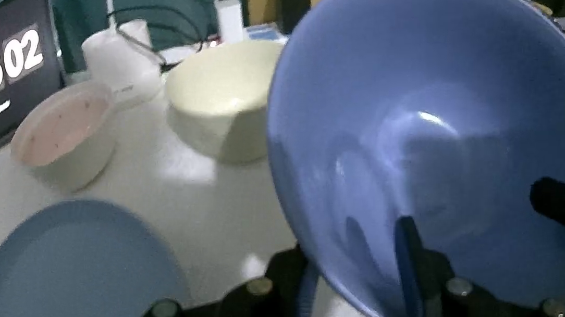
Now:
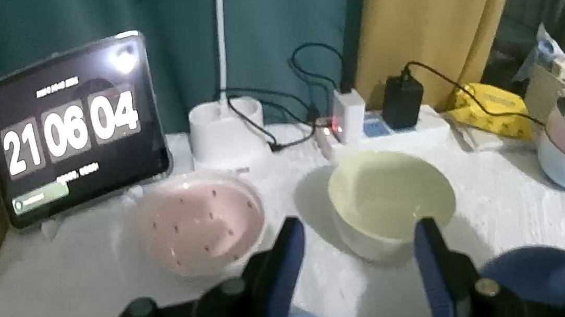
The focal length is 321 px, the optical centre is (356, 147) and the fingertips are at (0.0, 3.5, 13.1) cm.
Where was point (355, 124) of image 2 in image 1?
[230, 25]
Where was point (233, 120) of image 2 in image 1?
[117, 40]
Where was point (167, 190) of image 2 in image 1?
[47, 106]
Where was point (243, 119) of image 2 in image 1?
[129, 40]
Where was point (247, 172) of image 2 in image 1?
[130, 89]
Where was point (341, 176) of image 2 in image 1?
[187, 68]
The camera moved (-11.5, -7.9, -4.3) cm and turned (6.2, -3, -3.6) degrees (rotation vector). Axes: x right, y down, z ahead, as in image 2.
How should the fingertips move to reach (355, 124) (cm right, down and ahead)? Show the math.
Same point in image 1: (230, 25)
Lens distortion: too large to triangulate
Estimated depth ≈ 38.9 cm
Right of the camera = (x − centre x) × depth ÷ focal length = (355 − 356) × 38.9 ÷ 321 = -0.1 cm
Down from the camera = (y − centre y) × depth ÷ focal length = (124 − 147) × 38.9 ÷ 321 = -2.8 cm
From the fingertips = (right, down, depth) − fingertips = (-0.1, -2.8, 38.9) − (0.0, 3.5, 13.1) = (-0.1, -6.3, 25.8) cm
Between the fingers? no
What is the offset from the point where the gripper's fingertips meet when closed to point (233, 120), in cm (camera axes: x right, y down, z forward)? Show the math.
Same point in image 1: (117, 40)
Lens distortion: too large to triangulate
Estimated depth ≈ 34.8 cm
Right of the camera ≈ -14.1 cm
Down from the camera ≈ -3.1 cm
From the fingertips = (right, down, depth) − fingertips = (-14.1, -3.1, 34.8) − (0.0, 3.5, 13.1) = (-14.1, -6.6, 21.7) cm
Between the fingers? no
